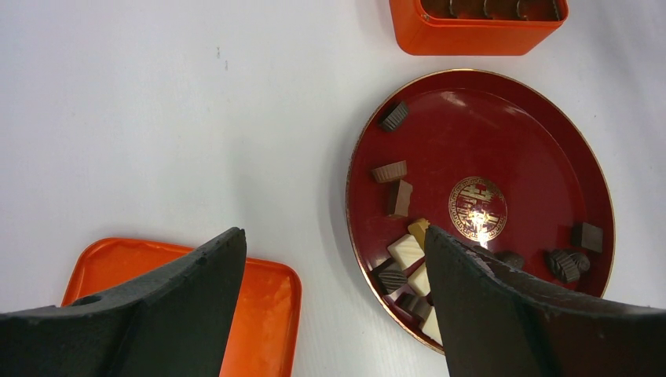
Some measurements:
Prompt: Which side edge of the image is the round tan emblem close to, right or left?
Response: Right

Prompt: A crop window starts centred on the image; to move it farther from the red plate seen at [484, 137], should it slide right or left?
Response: Left

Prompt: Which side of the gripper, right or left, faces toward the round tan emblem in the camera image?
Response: Right

